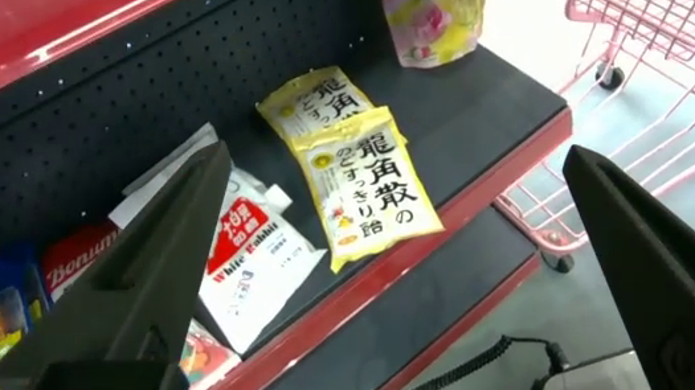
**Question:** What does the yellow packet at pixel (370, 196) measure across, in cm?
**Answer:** Around 12.5 cm across.

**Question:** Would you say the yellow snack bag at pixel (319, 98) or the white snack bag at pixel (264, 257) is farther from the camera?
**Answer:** My answer is the yellow snack bag.

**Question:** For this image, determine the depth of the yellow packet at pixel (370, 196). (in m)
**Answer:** Somewhere near 0.514 m.

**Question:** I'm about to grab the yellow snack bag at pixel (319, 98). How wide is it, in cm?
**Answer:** Maybe 12.6 cm.

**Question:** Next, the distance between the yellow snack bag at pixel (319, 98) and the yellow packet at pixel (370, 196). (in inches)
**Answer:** Straight line: 7.0 in.

